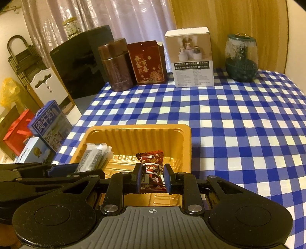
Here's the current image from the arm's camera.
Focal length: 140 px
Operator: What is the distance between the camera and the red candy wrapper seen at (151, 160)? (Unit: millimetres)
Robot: 152 millimetres
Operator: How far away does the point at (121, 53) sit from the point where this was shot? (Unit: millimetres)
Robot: 443 millimetres
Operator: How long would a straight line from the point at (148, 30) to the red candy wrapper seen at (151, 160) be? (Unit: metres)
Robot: 1.384 metres
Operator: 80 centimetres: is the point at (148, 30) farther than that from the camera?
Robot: yes
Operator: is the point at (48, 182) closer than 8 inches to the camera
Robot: yes
